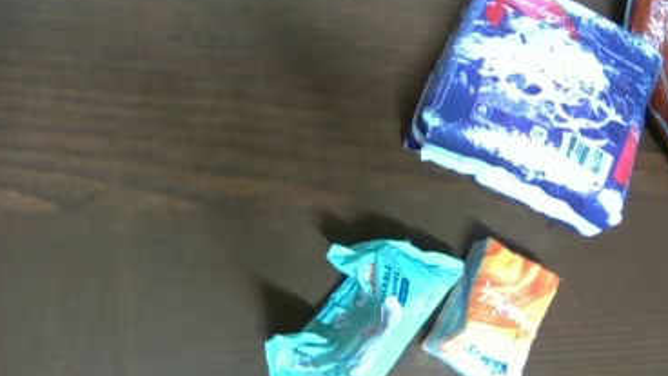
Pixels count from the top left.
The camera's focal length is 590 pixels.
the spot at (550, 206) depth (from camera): 13.4 in
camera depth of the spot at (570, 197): 12.8 in
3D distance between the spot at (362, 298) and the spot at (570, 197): 5.2 in
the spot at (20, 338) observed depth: 12.5 in
